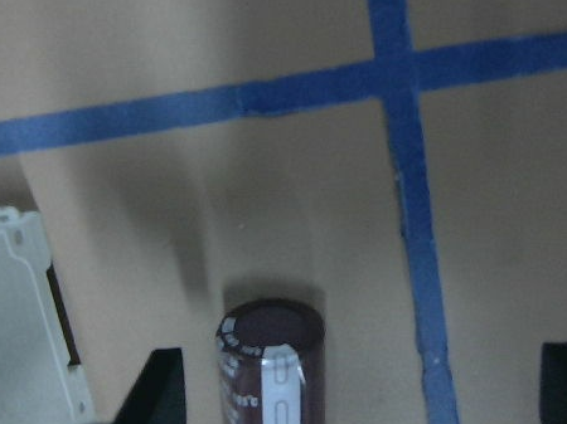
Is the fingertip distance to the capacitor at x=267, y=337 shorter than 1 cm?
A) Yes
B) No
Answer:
B
